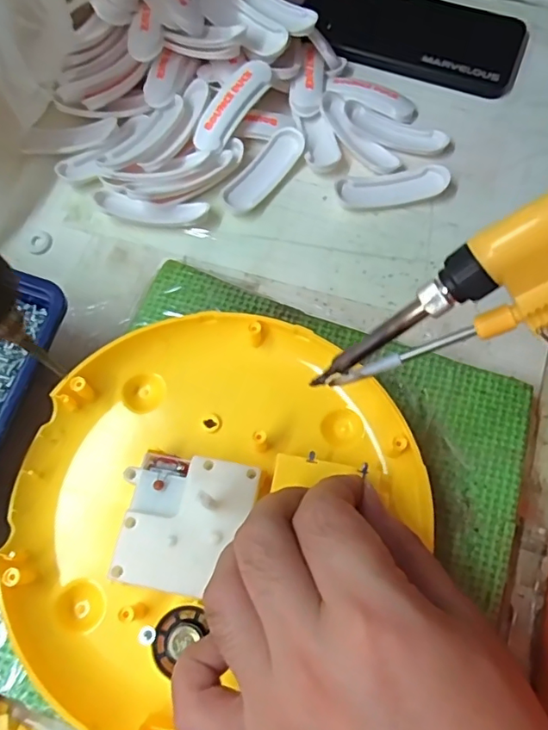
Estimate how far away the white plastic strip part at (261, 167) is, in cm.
33.9
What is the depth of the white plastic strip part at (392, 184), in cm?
33.5
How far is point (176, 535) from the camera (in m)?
0.220
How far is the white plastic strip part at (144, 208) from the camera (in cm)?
32.9
